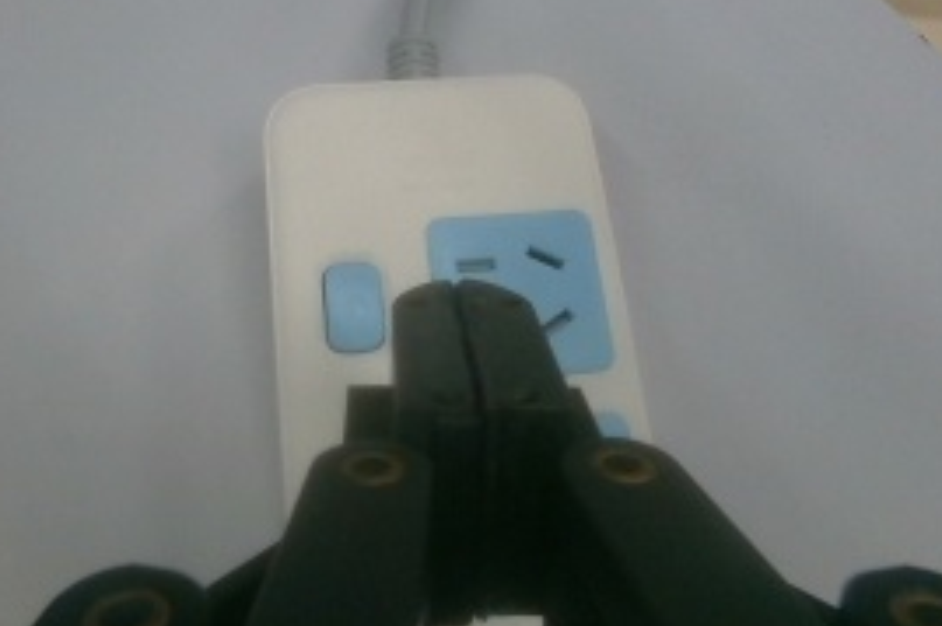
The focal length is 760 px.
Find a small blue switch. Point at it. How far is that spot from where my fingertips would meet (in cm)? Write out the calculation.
Where the fingertips would meet: pixel (447, 338), depth ≈ 11.2 cm
Small blue switch: pixel (348, 306), depth ≈ 14.9 cm
Forward = object depth - fingertip depth = 14.9 - 11.2 = 3.7 cm
Right of the fingertips ≈ -1.6 cm
Down from the fingertips ≈ -0.4 cm
Distance = √(forward² + right² + down²) = √(3.7² + (-1.6)² + (-0.4)²) = 4.1 cm
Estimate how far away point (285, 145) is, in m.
0.159
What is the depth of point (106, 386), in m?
0.170
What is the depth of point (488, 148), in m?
0.161
